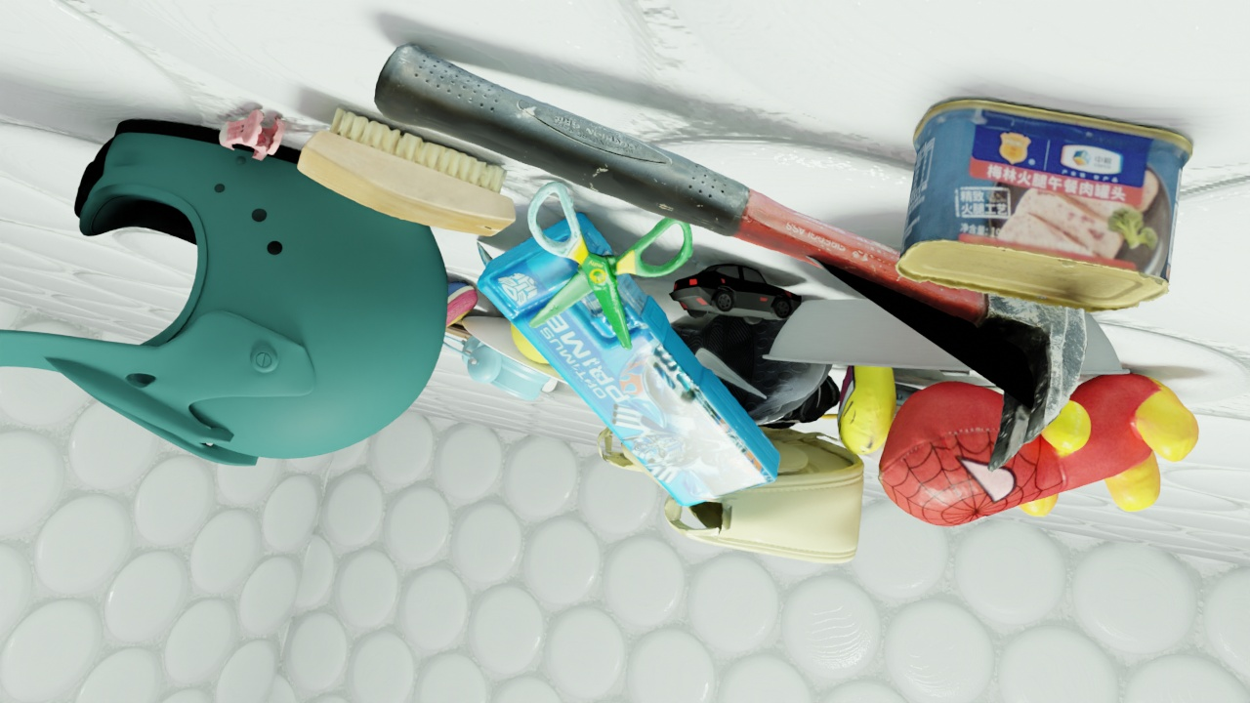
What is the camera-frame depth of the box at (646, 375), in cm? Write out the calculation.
Opposite edges: (519, 243), (746, 488)
True size across the line of sight ≈ 24.5 cm
Size in pixels = sqrt((746 - 519)^2 + (488 - 243)^2) = 334 px
Focal length ≈ 900 px
Depth = focal length * true size / size in pixels = 900 * 24.5 / 334 = 66.0 cm
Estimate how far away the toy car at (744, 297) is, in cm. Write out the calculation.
Opposite edges: (673, 287), (802, 299)
True size across the line of sight ≈ 8.8 cm
Size in pixels = sqrt((802 - 673)^2 + (299 - 287)^2) = 130 px
Depth = focal length * true size / size in pixels = 900 * 8.8 / 130 = 60.9 cm
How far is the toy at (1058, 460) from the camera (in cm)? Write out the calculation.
Opposite edges: (880, 456), (1195, 442)
True size across the line of sight ≈ 23.8 cm
Size in pixels = sqrt((1195 - 880)^2 + (456 - 442)^2) = 315 px
Depth = focal length * true size / size in pixels = 900 * 23.8 / 315 = 68.0 cm
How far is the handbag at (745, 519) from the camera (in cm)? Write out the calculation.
Opposite edges: (601, 457), (862, 496)
True size across the line of sight ≈ 23.9 cm
Size in pixels = sqrt((862 - 601)^2 + (496 - 457)^2) = 264 px
Depth = focal length * true size / size in pixels = 900 * 23.9 / 264 = 81.5 cm
